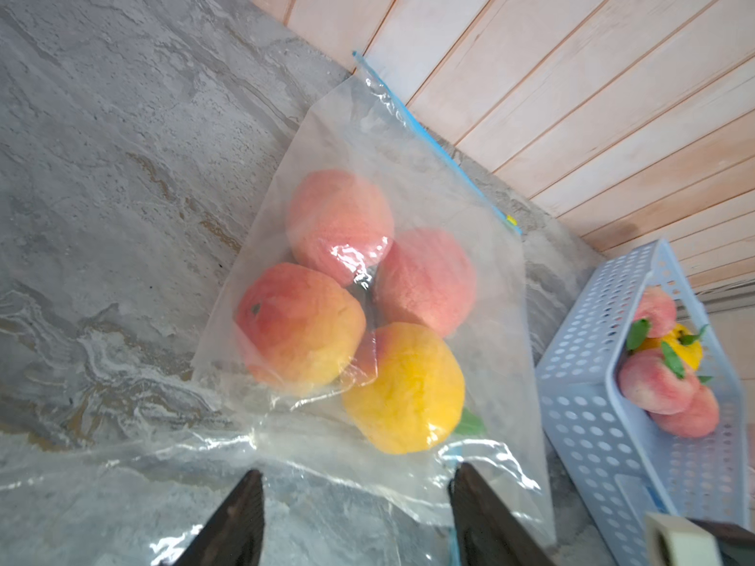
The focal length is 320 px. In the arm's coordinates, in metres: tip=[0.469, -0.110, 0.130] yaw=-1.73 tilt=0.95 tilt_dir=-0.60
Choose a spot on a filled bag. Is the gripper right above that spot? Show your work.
Filled bag: pixel (432, 189)
Spot straight below the gripper: (256, 452)
Offset right in the image: about 0.153 m
Offset up in the image: about 0.227 m
Image right, in the arm's axes = (cos(yaw), sin(yaw)) = (cos(-1.73), sin(-1.73)) = (-0.159, -0.987)
Image up, in the arm's axes = (-sin(yaw), cos(yaw)) = (0.987, -0.159)
Move = offset right * image right + offset up * image up = 0.153 * (-0.159, -0.987) + 0.227 * (0.987, -0.159) = (0.200, -0.187) m
New position = tip + move = (0.469, -0.110) + (0.200, -0.187) = (0.669, -0.297) m
Distance to move = sqrt(0.200^2 + (-0.187)^2) = 0.274 m
Lined up (within 0.02 m)? 0.274 >= 0.02, so no
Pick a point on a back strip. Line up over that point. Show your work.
Back strip: pixel (432, 143)
Spot straight below the gripper: (256, 452)
Offset right in the image: about 0.154 m
Offset up in the image: about 0.281 m
Image right, in the arm's axes = (cos(yaw), sin(yaw)) = (cos(-1.73), sin(-1.73)) = (-0.159, -0.987)
Image up, in the arm's axes = (-sin(yaw), cos(yaw)) = (0.987, -0.159)
Move = offset right * image right + offset up * image up = 0.154 * (-0.159, -0.987) + 0.281 * (0.987, -0.159) = (0.253, -0.197) m
New position = tip + move = (0.469, -0.110) + (0.253, -0.197) = (0.722, -0.307) m
Distance to move = sqrt(0.253^2 + (-0.197)^2) = 0.321 m
Lined up before moving (within 0.02 m)? 0.321 >= 0.02, so no
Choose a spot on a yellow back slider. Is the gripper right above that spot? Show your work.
Yellow back slider: pixel (512, 220)
Spot straight below the gripper: (256, 452)
Offset right in the image: about 0.286 m
Offset up in the image: about 0.236 m
Image right, in the arm's axes = (cos(yaw), sin(yaw)) = (cos(-1.73), sin(-1.73)) = (-0.159, -0.987)
Image up, in the arm's axes = (-sin(yaw), cos(yaw)) = (0.987, -0.159)
Move = offset right * image right + offset up * image up = 0.286 * (-0.159, -0.987) + 0.236 * (0.987, -0.159) = (0.187, -0.320) m
New position = tip + move = (0.469, -0.110) + (0.187, -0.320) = (0.656, -0.430) m
Distance to move = sqrt(0.187^2 + (-0.320)^2) = 0.371 m
Lined up (within 0.02 m)? 0.371 >= 0.02, so no
